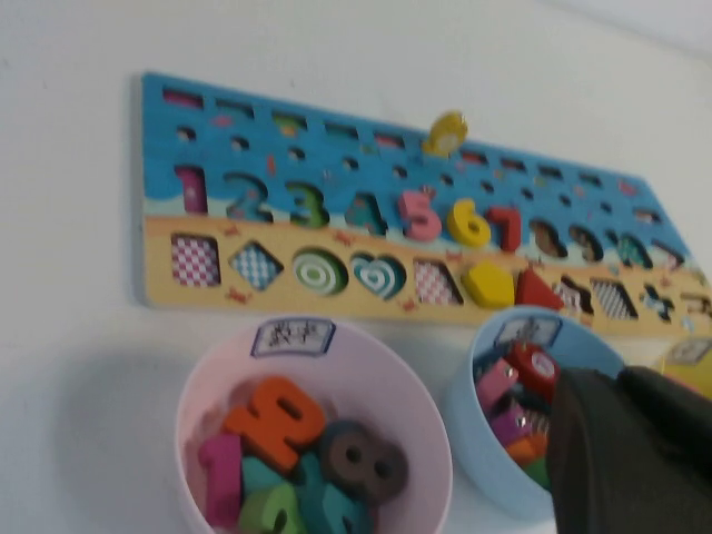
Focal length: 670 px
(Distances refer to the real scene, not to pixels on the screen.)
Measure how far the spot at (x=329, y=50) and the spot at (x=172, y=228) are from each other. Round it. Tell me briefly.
Looks like 24cm.
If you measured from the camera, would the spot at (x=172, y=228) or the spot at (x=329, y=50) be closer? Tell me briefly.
The spot at (x=172, y=228).
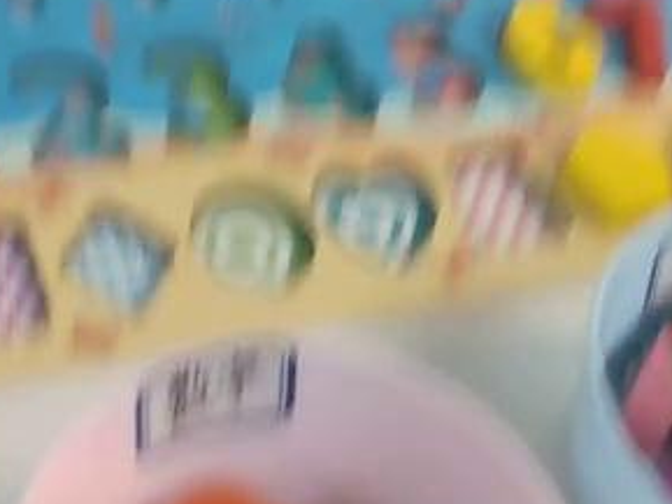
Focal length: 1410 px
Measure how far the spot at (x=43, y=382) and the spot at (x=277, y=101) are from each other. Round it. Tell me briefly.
Looks like 11cm.
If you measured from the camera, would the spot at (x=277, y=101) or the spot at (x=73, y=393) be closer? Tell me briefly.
The spot at (x=73, y=393).
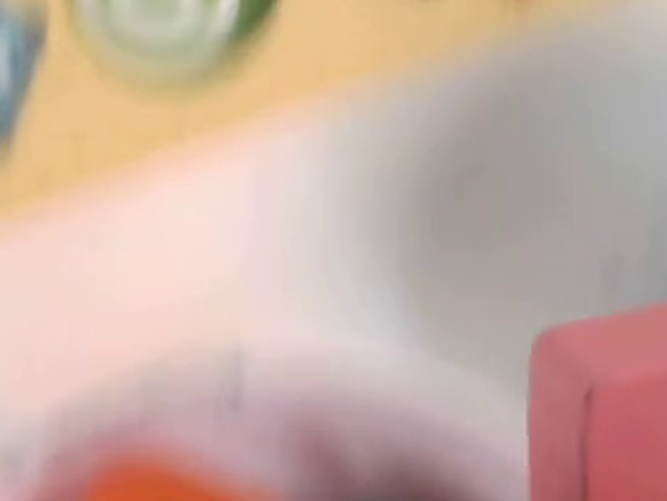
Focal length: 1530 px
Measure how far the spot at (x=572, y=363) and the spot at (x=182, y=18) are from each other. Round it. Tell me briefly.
Looks like 14cm.
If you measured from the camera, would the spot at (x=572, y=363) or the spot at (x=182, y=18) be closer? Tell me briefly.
The spot at (x=572, y=363).
